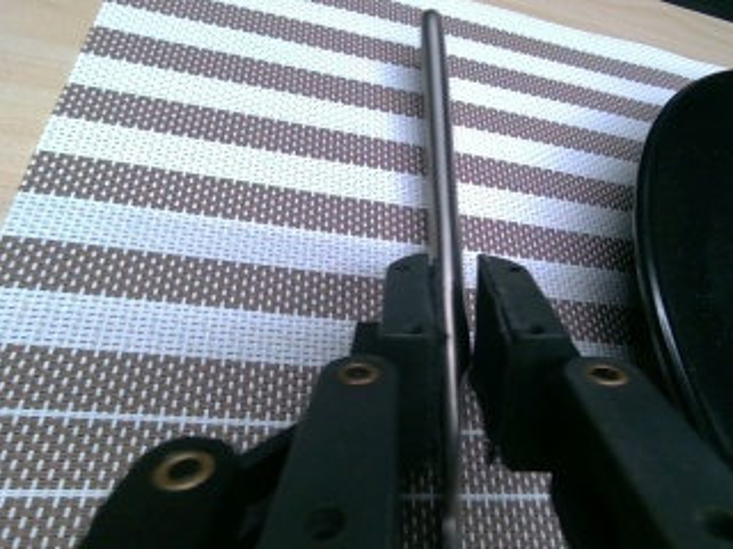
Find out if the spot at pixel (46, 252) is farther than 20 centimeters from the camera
No
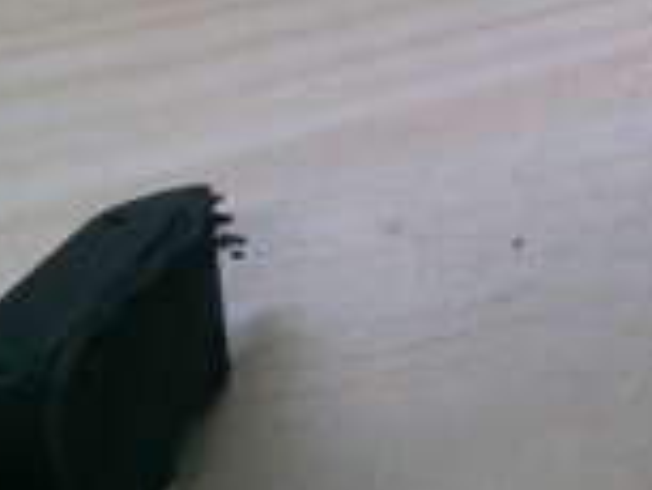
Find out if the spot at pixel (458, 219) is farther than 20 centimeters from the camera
No
